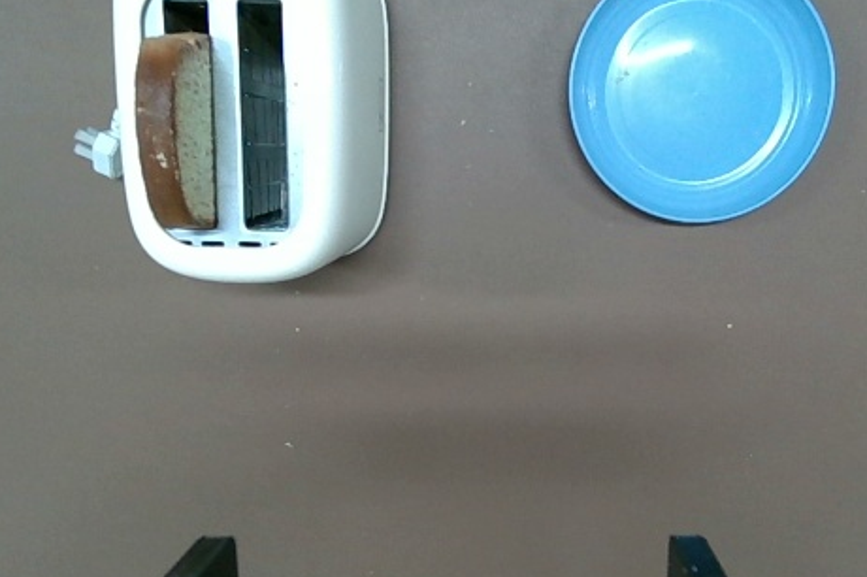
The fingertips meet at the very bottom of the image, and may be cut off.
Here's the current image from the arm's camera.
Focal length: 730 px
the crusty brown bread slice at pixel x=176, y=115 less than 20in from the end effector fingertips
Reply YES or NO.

YES

